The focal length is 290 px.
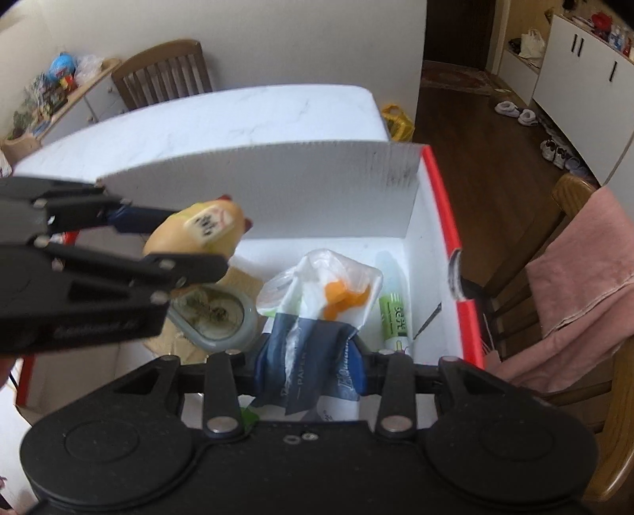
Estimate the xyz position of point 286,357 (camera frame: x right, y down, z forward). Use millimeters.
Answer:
(-10, 36, 116)

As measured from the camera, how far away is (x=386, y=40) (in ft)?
2.859

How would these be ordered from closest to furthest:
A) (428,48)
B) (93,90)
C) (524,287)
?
(524,287), (93,90), (428,48)

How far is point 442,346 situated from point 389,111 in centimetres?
131.9

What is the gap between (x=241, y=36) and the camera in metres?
0.869

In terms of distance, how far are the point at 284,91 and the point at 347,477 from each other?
0.546 m

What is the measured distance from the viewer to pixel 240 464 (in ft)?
0.149

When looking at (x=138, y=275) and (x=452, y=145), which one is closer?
(x=138, y=275)

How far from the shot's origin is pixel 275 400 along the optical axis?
111 mm

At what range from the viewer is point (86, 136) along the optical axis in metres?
0.513

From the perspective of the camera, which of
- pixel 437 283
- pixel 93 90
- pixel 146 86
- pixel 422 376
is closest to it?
pixel 422 376

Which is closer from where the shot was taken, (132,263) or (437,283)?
(132,263)

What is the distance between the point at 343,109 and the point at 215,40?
3.064ft

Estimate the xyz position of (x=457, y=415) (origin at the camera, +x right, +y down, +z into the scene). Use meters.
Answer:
(0.033, 0.033, 0.055)

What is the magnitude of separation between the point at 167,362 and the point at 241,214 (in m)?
0.128

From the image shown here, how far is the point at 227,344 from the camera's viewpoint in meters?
0.191

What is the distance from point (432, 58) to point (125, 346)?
119.74 inches

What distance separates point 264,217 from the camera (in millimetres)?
261

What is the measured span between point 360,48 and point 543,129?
1755mm

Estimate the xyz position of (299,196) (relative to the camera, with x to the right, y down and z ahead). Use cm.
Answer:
(-1.0, -6.1, 23.6)

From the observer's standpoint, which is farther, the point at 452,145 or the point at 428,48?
the point at 428,48

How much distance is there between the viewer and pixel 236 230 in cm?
18.4

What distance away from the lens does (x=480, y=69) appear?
2.056 metres
